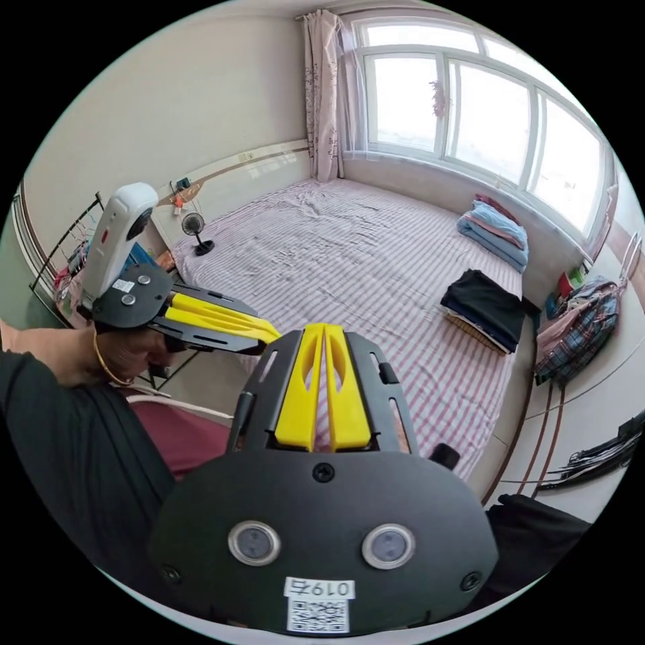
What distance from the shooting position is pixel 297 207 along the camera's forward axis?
159.5cm

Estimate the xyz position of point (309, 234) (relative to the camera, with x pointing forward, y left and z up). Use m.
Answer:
(1.295, 0.117, 0.685)

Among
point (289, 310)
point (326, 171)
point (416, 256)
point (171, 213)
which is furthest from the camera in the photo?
point (326, 171)

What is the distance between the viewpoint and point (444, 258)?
1.021m

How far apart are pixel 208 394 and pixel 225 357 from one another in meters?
0.359

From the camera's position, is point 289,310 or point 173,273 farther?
point 173,273

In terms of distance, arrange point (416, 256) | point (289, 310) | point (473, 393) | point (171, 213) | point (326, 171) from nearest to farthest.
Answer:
point (473, 393), point (289, 310), point (416, 256), point (171, 213), point (326, 171)

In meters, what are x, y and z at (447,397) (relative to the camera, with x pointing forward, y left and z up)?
(0.580, -0.451, -0.257)

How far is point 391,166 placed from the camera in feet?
5.151

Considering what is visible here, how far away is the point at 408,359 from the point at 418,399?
0.536 ft

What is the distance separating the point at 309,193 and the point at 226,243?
3.666ft

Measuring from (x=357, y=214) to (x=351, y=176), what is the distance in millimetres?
1182

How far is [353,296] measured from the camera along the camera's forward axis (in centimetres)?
91.4

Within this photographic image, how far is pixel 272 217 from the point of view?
151.7cm

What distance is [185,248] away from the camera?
1370 millimetres

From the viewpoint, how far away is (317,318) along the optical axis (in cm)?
81.3

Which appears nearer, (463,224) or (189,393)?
(463,224)

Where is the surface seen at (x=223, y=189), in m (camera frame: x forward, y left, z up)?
(1.464, 1.051, 1.425)

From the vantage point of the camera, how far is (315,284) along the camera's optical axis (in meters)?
0.980

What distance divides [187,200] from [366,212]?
1.702 m

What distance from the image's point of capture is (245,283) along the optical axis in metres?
1.059

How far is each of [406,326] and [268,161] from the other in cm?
228.6
